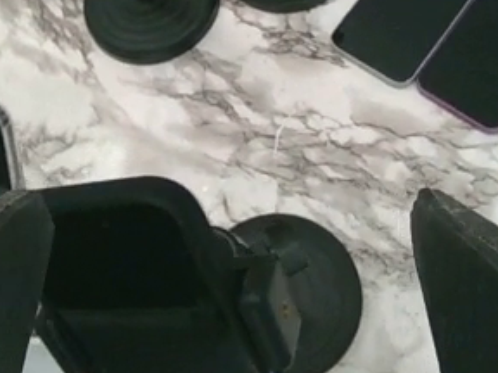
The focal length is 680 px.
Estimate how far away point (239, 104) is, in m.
0.511
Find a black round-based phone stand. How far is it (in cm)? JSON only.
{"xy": [325, 289], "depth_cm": 43.6}
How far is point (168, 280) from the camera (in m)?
0.221
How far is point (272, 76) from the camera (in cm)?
51.5
